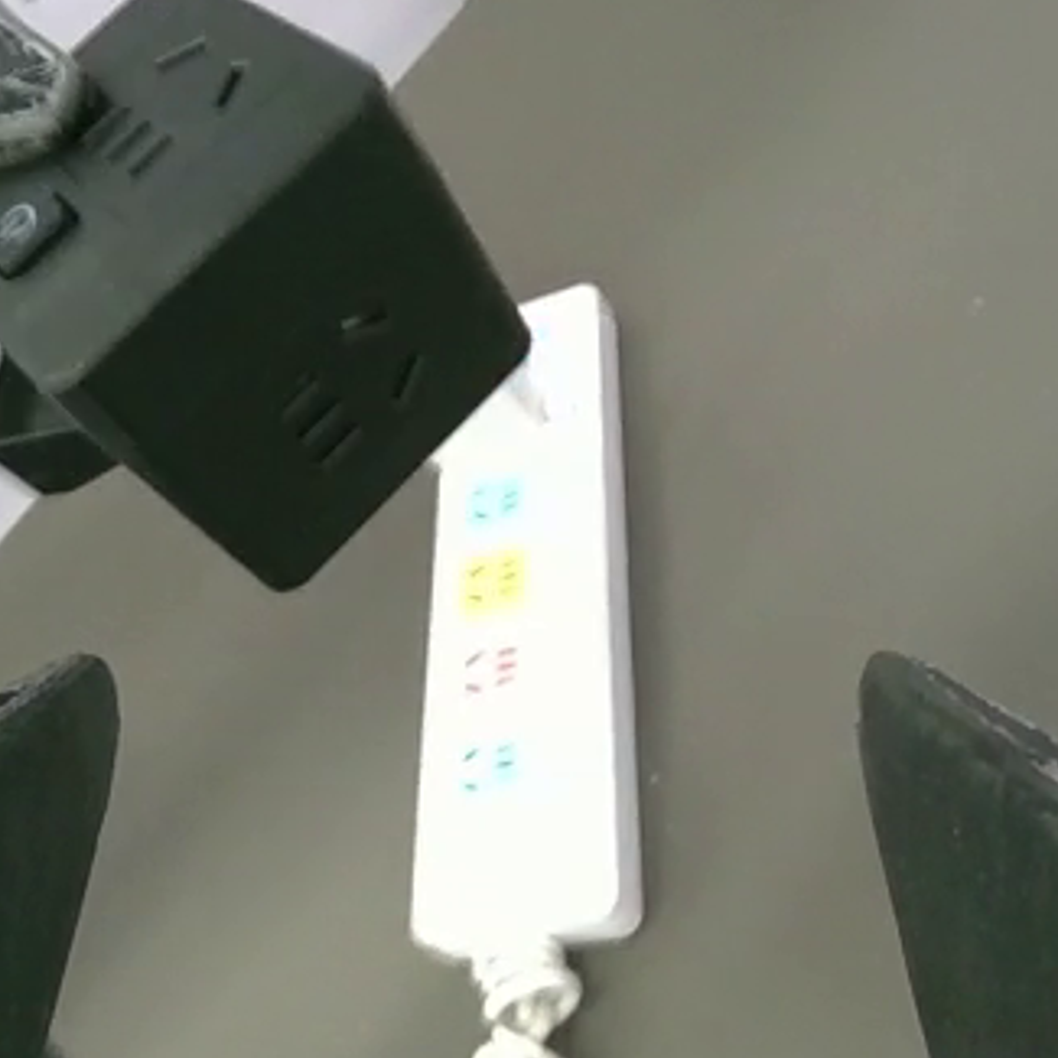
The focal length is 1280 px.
> Relative to the white power strip at [529, 782], where is the black cube adapter at [245, 284] along the camera's left/right, up/down and forward/back axes?
left: 3.9 cm, then up: 12.9 cm, then back: 30.2 cm
> Based on the photo, is the black cube adapter narrow enough to grip with fingers that open to 15 cm?
yes
